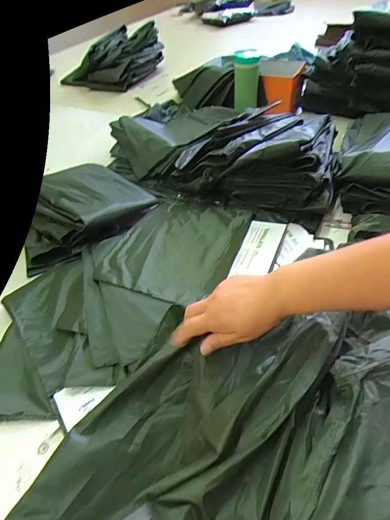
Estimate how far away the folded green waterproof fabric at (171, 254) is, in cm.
58.7
